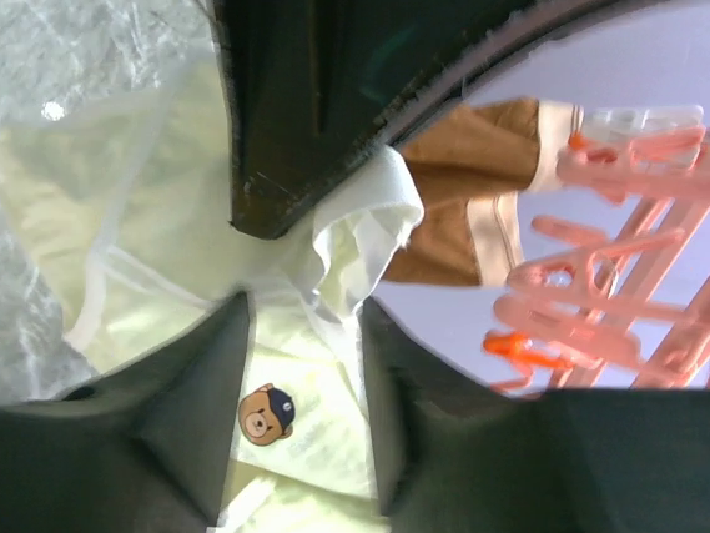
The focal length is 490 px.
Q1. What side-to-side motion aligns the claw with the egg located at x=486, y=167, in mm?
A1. No egg in view.

